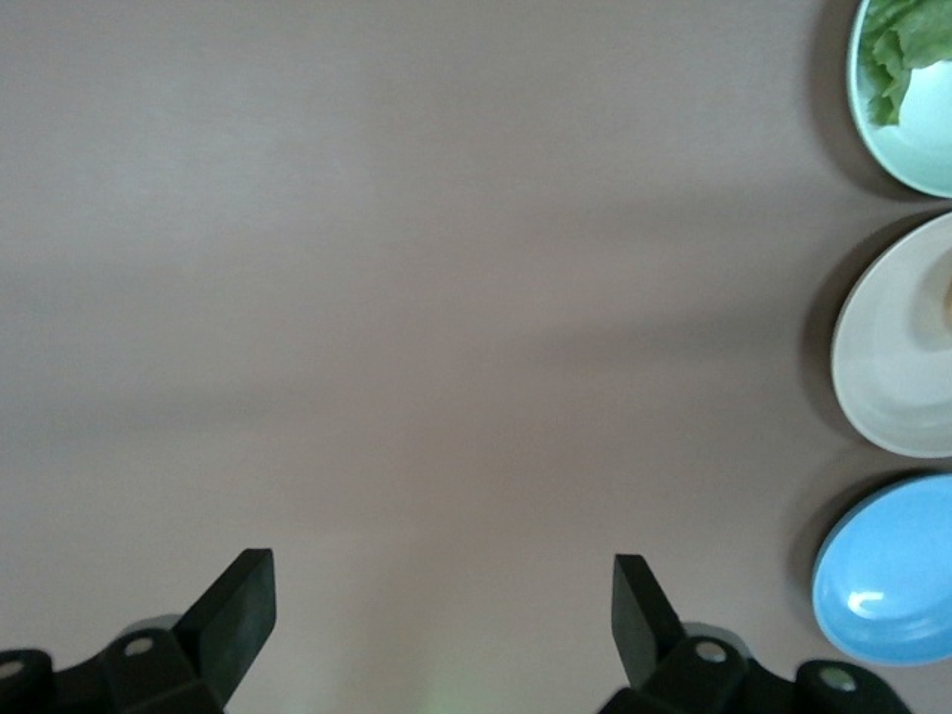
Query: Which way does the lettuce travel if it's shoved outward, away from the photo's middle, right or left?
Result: right
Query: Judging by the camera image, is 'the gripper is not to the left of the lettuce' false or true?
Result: false
